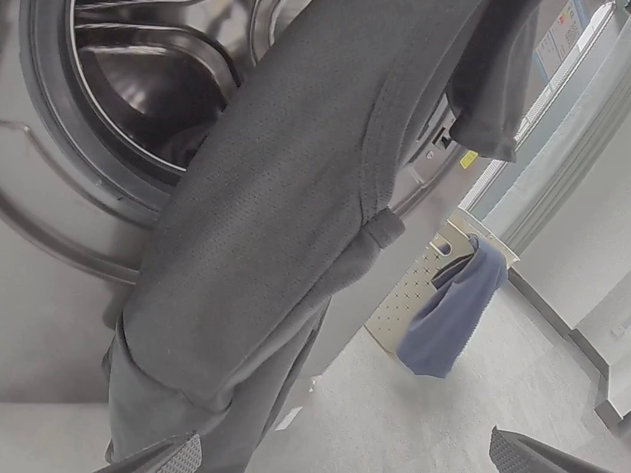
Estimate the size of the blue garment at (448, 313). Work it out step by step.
True size ≈ 30.7 cm
Endpoints: (413, 372), (490, 244)
Size in the image = √((490 - 413)² + (372 - 244)²) = 149 px
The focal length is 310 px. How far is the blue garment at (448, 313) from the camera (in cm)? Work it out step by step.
Depth = focal length × true size / size in the image = 310 × 30.7 / 149 = 63.9 cm
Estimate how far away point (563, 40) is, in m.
0.248
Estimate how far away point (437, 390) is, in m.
0.755
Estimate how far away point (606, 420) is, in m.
1.229
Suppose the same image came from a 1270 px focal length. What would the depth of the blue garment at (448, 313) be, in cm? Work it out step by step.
Depth = focal length × true size / size in the image = 1270 × 30.7 / 149 = 261.7 cm
